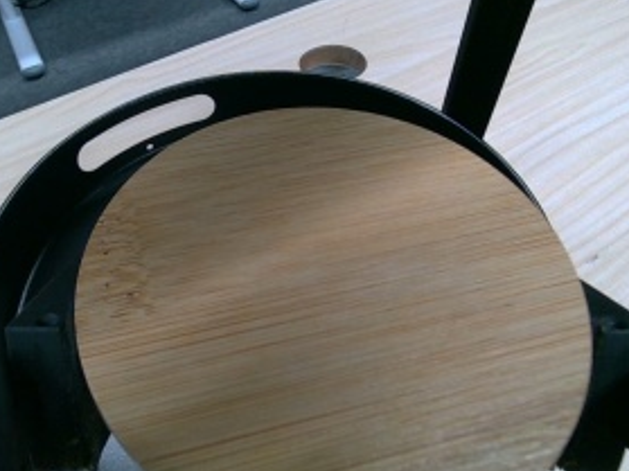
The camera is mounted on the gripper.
how much further is the surface at x=397, y=52 than the surface at x=616, y=433 from the cam
Answer in m. Format: JSON Answer: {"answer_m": 0.296}
The surface at x=291, y=154 and the surface at x=562, y=77: which is further from the camera? Format: JSON Answer: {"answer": "surface at x=562, y=77"}
Say the depth of the surface at x=548, y=264. Answer in m. Format: JSON Answer: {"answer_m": 0.078}
For this image, determine the depth of the surface at x=215, y=149. Answer in m. Format: JSON Answer: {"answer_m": 0.083}
Depth estimate for the surface at x=346, y=181, please. Answer in m. Format: JSON Answer: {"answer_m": 0.082}
